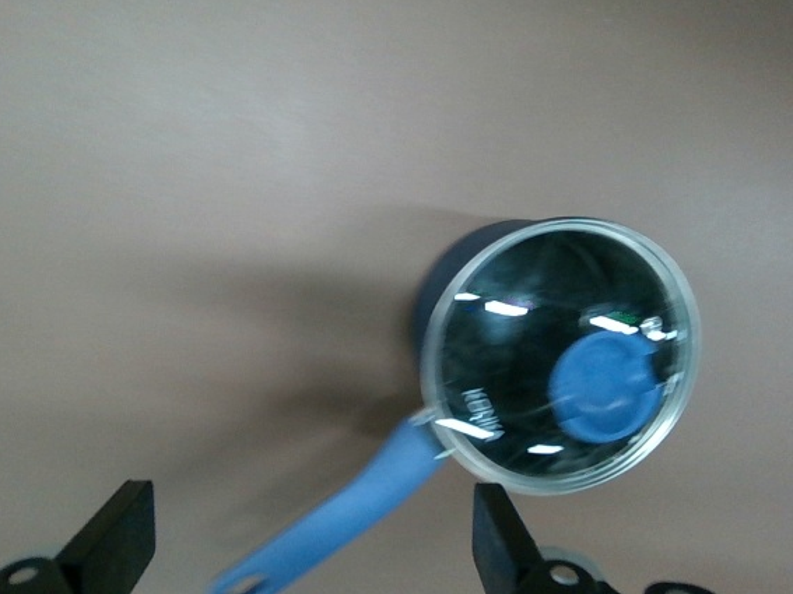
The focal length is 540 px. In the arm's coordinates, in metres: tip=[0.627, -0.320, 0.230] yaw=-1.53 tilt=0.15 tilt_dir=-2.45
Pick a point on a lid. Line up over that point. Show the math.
Lid: at (561, 341)
Where the gripper would land: (305, 309)
Error right in the image ≈ 0.137 m
Error up in the image ≈ 0.002 m
Image right, in the arm's axes = (cos(yaw), sin(yaw)) = (cos(-1.53), sin(-1.53)) = (0.041, -0.999)
Image up, in the arm's axes = (-sin(yaw), cos(yaw)) = (0.999, 0.041)
Move = error right × image right + error up × image up = 0.137 × (0.041, -0.999) + 0.002 × (0.999, 0.041) = (0.008, -0.137) m
Target = tip + move = (0.627, -0.320) + (0.008, -0.137) = (0.635, -0.457) m
Distance to move = √(0.008² + (-0.137)²) = 0.137 m
Lined up before moving (within 0.02 m)? 0.137 ≥ 0.02, so no
